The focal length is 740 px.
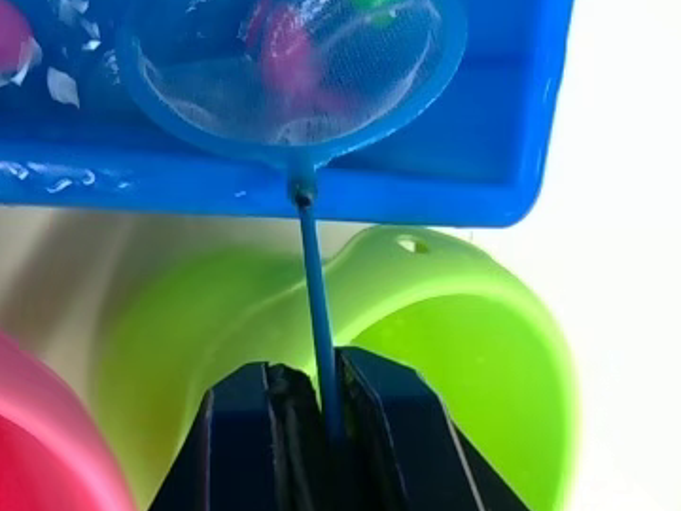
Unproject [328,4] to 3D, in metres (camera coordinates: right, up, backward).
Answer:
(-0.003, 0.055, -0.169)

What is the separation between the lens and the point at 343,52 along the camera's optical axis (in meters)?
0.165

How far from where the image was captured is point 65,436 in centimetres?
11.2

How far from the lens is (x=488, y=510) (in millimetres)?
65

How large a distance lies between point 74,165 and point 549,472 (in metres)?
0.139

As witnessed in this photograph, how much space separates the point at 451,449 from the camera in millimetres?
70

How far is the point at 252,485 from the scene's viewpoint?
0.210 ft

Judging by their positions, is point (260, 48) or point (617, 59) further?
point (617, 59)

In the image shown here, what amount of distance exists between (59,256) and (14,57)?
49 mm

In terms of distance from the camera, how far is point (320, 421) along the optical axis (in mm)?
78

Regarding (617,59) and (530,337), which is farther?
(617,59)

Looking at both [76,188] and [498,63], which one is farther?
[498,63]

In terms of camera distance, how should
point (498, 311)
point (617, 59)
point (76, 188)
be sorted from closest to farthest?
point (76, 188)
point (498, 311)
point (617, 59)

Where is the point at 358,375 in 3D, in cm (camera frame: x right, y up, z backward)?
(0.2, -1.3, -8.2)

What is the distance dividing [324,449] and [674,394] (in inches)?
13.04

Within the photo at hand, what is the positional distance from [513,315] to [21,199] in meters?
0.113

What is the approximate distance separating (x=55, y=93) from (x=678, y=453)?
0.333m

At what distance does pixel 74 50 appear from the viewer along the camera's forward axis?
0.572ft

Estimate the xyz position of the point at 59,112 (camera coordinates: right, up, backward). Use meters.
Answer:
(-0.068, 0.035, -0.175)

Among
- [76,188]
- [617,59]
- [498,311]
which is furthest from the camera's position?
[617,59]

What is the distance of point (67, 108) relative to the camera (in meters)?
0.176

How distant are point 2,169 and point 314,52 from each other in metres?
0.075

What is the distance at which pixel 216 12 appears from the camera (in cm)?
17.6
